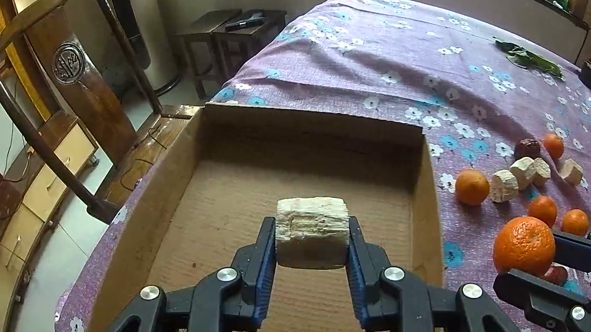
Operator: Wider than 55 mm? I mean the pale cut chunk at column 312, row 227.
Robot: No
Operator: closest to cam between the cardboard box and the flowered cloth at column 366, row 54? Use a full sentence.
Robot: When the cardboard box and the flowered cloth at column 366, row 54 are compared by distance to the camera, the closer is the cardboard box.
